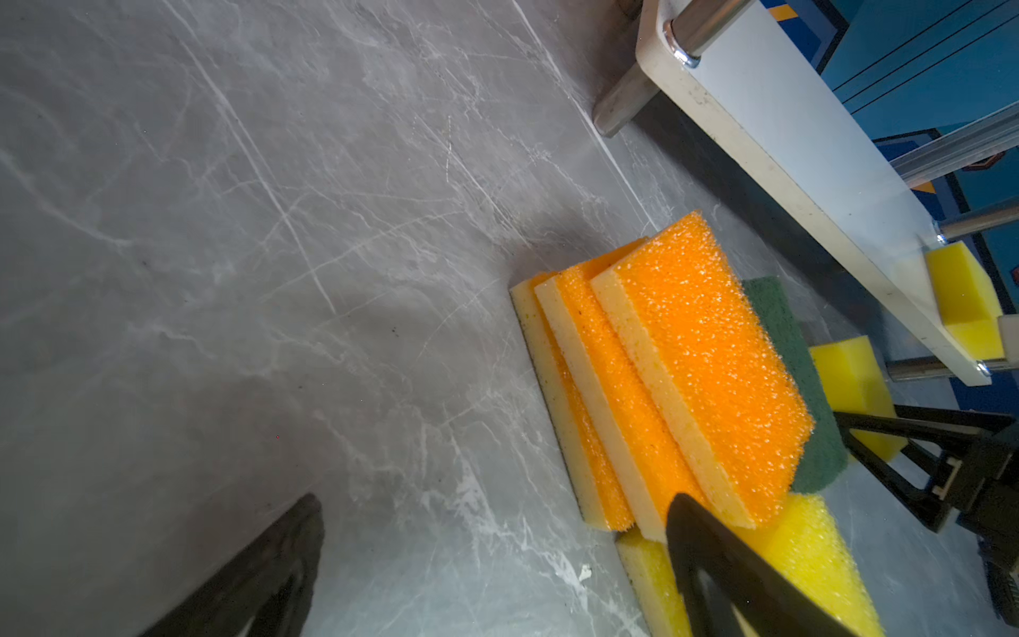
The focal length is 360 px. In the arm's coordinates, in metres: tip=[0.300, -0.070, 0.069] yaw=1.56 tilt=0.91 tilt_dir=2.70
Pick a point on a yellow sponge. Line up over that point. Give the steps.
Yellow sponge: at (854, 386)
Going straight down, the gripper lands at: (423, 496)
Gap right in the picture ≈ 0.327 m
Gap up in the picture ≈ 0.055 m
Picture right, in the arm's axes = (cos(yaw), sin(yaw)) = (cos(1.56), sin(1.56)) = (0.011, 1.000)
Picture up, in the arm's axes = (-sin(yaw), cos(yaw)) = (-1.000, 0.011)
Move = gap right · picture right + gap up · picture up = 0.327 · (0.011, 1.000) + 0.055 · (-1.000, 0.011) = (-0.051, 0.328) m
Goal = tip + move = (0.300, -0.070) + (-0.051, 0.328) = (0.249, 0.258) m
Distance to move = √((-0.051)² + 0.328²) = 0.332 m
Lined up before moving (within 0.02 m)? 0.332 ≥ 0.02, so no
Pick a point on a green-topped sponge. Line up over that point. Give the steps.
Green-topped sponge: at (826, 456)
Going straight down, the gripper lands at: (423, 496)
Gap right in the picture ≈ 0.212 m
Gap up in the picture ≈ 0.009 m
Picture right, in the arm's axes = (cos(yaw), sin(yaw)) = (cos(1.56), sin(1.56)) = (0.011, 1.000)
Picture up, in the arm's axes = (-sin(yaw), cos(yaw)) = (-1.000, 0.011)
Move = gap right · picture right + gap up · picture up = 0.212 · (0.011, 1.000) + 0.009 · (-1.000, 0.011) = (-0.007, 0.212) m
Goal = tip + move = (0.300, -0.070) + (-0.007, 0.212) = (0.293, 0.142) m
Distance to move = √((-0.007)² + 0.212²) = 0.212 m
Lined up before moving (within 0.02 m)? 0.212 ≥ 0.02, so no
